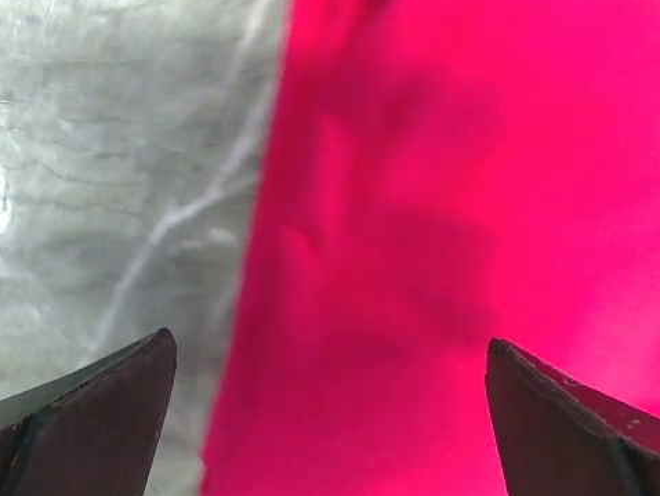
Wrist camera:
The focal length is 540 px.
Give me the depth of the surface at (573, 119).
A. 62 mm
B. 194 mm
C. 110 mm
B. 194 mm
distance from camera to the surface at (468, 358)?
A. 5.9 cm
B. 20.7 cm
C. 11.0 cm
B. 20.7 cm
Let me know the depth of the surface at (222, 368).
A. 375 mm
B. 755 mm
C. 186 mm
C. 186 mm
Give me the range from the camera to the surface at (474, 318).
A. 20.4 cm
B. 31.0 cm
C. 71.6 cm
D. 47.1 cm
A. 20.4 cm
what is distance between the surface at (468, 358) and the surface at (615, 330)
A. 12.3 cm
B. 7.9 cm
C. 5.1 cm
B. 7.9 cm
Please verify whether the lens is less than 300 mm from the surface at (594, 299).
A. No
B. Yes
B. Yes
